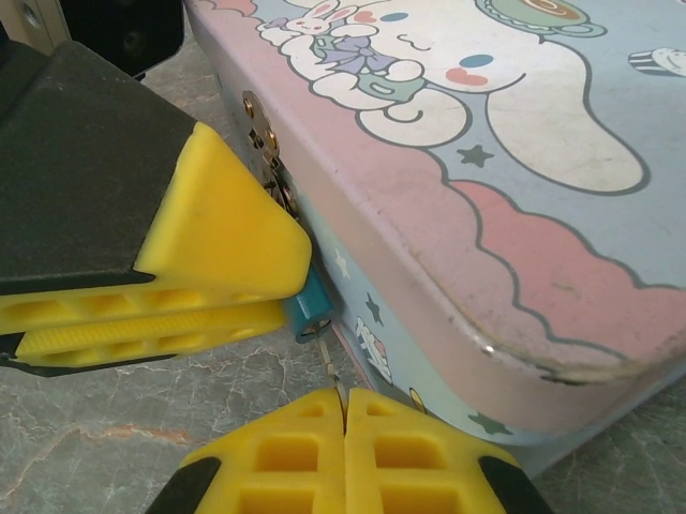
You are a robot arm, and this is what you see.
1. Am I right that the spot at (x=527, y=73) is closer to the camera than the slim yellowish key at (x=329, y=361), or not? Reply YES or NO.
YES
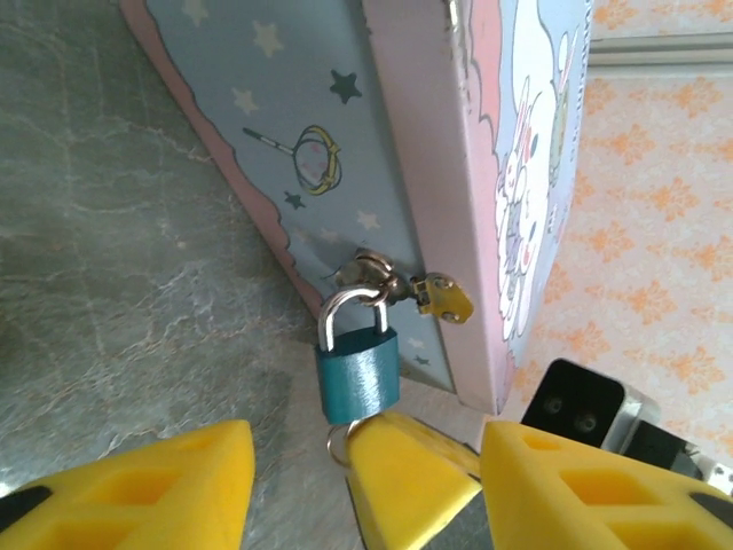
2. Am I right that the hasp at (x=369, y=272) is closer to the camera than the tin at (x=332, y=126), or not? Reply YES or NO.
NO
